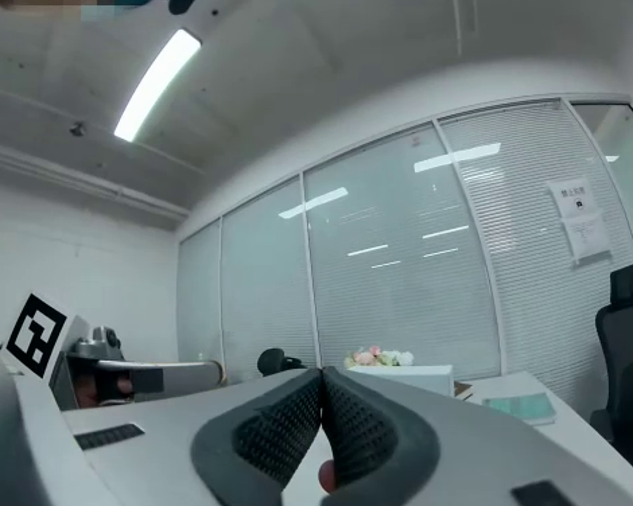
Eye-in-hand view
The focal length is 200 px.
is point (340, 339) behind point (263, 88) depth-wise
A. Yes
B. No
B

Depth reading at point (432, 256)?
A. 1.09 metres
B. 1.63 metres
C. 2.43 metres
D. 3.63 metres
A

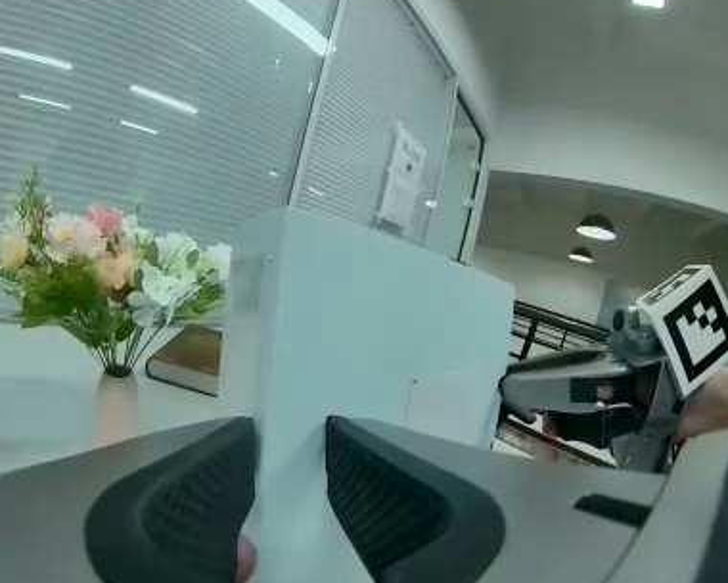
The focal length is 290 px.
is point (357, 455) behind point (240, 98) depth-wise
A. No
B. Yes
A

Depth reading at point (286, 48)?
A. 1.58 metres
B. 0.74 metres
B

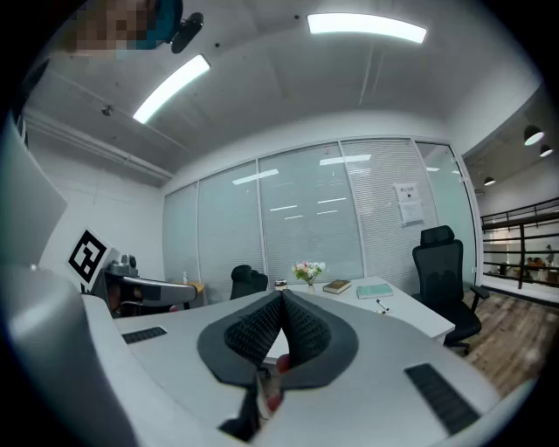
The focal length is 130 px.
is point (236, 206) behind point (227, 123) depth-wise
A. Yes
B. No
B

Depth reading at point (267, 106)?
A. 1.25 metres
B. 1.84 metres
B

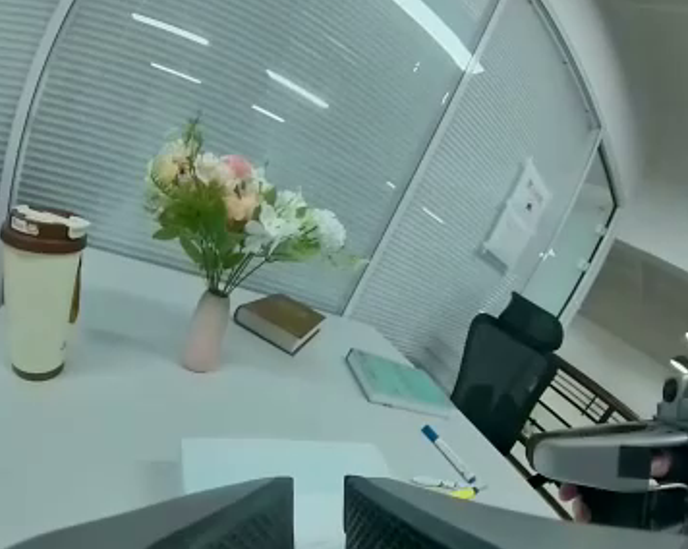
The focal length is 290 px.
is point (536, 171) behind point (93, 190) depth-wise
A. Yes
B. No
A

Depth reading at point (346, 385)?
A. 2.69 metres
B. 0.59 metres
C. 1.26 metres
B

